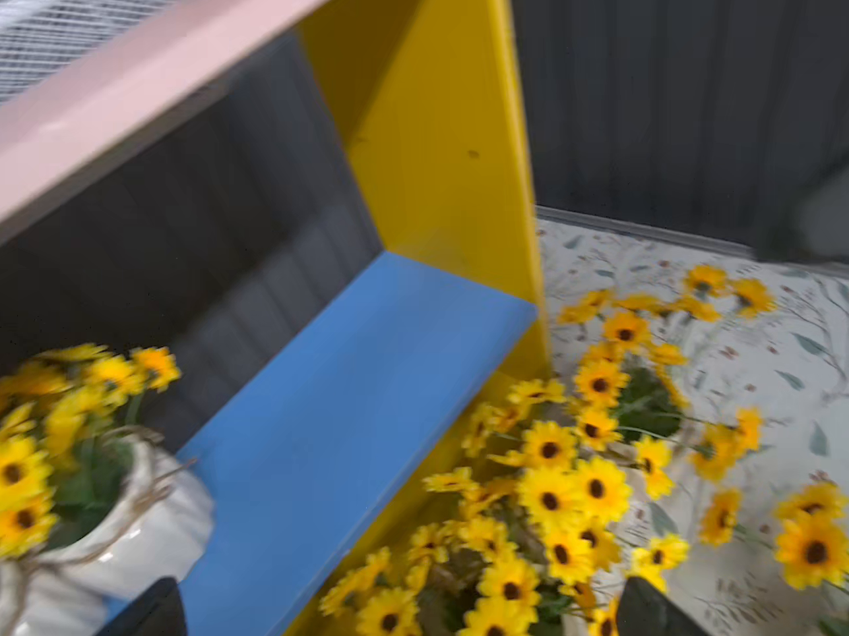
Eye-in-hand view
Q: vertically in the picture, does the blue board @ (312, 448) go down or up to reach the bloom @ (813, 547)?
A: Down.
Q: Name the horizontal direction in the image that the blue board @ (312, 448) should be moved to align with the gripper.
A: Right.
Q: Along the camera's depth axis, is the blue board @ (312, 448) closer or farther than the bloom @ (813, 547)?
A: Farther.
Q: If the gripper's fingertips can go 210 mm, is the sunflower pot @ (149, 541) too far away to reach in a straight line? Answer yes or no.
A: Yes.
Q: To end up at the bloom @ (813, 547), should the blue board @ (312, 448) be nudged left or right?
A: Right.
